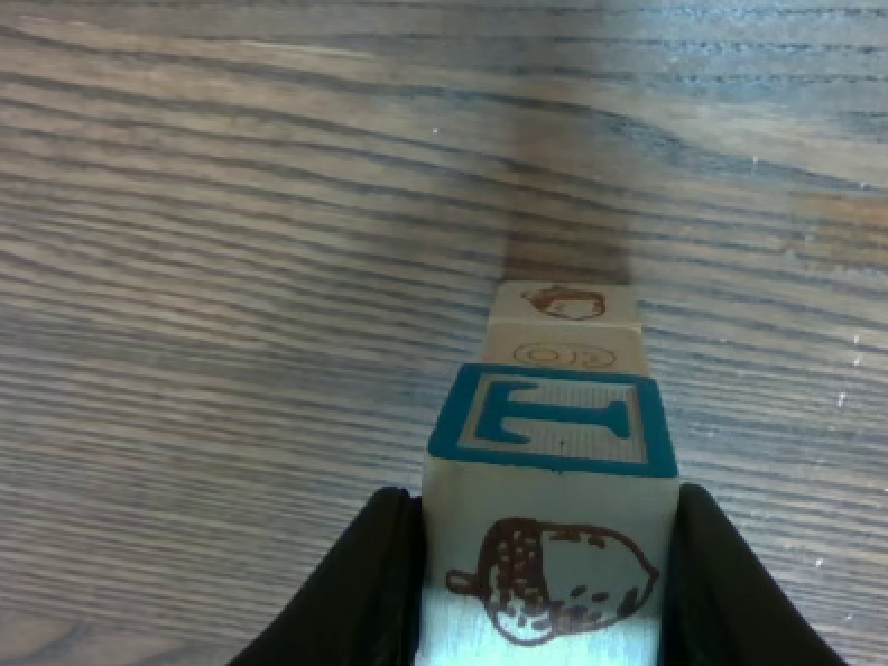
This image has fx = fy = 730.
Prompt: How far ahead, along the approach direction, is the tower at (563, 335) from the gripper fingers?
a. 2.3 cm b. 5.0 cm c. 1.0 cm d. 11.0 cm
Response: b.

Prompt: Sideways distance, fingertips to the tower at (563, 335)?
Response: Right: 0.9 cm.

